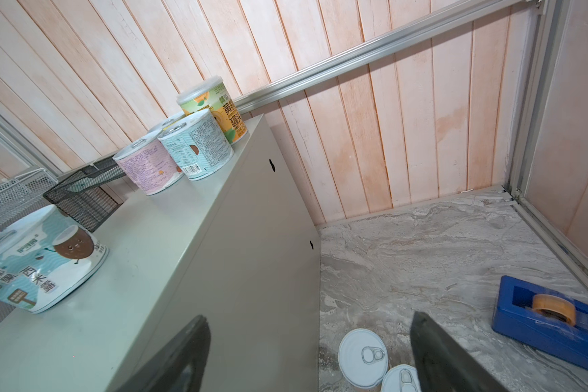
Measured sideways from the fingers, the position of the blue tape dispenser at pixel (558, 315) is 33.0 centimetres right.
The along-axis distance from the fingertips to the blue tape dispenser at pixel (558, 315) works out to 13.2 centimetres.
